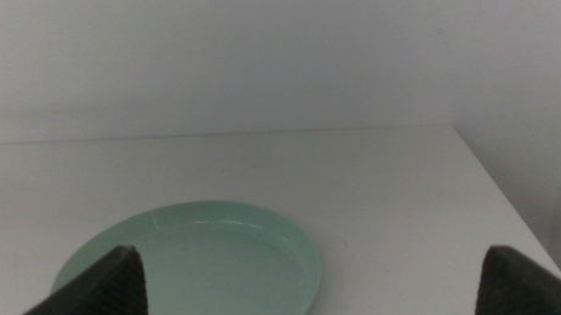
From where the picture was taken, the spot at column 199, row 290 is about 40.3 centimeters away.
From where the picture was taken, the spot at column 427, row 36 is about 61.6 centimeters away.
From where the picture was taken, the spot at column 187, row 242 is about 45.3 centimeters away.
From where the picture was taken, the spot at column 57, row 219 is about 49.8 centimeters away.
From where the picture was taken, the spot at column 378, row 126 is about 66.5 centimeters away.
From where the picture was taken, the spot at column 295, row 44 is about 61.6 centimeters away.
